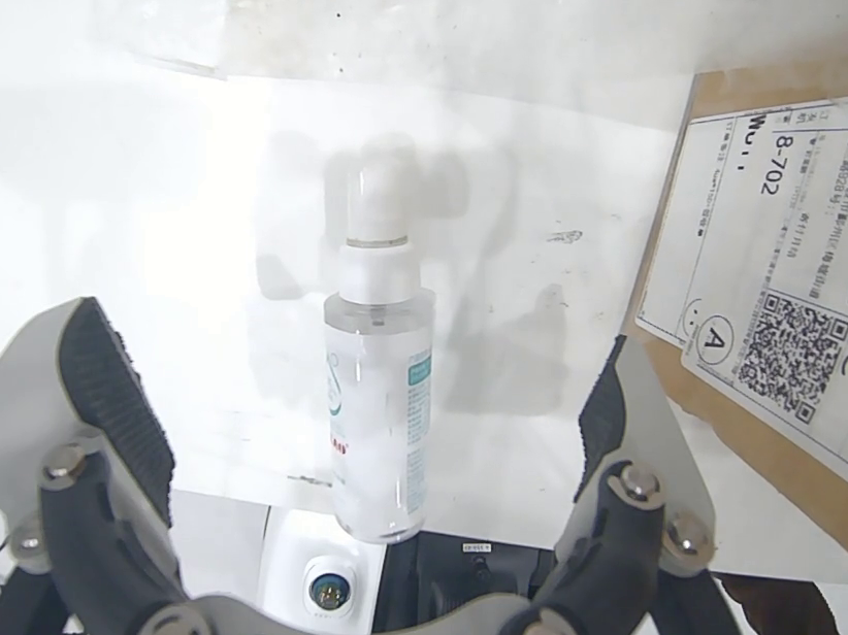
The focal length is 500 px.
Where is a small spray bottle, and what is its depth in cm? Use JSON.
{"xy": [382, 312], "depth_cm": 16.8}
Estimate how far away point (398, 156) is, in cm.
17.8
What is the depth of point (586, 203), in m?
0.183
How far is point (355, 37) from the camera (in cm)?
16.4
